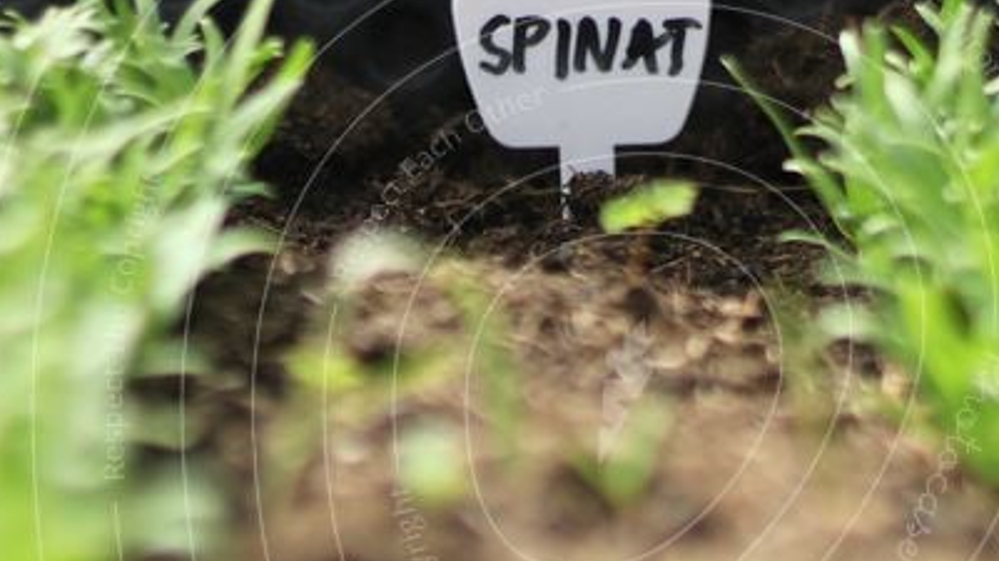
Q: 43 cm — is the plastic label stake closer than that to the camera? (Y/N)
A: N
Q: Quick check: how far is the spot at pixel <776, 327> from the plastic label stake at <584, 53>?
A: around 8.0 cm
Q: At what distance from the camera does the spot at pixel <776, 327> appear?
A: around 65.1 cm
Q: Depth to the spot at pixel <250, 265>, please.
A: around 64.3 cm
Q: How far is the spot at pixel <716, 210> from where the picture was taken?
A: around 68.0 cm
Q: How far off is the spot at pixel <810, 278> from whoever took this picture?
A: around 66.6 cm
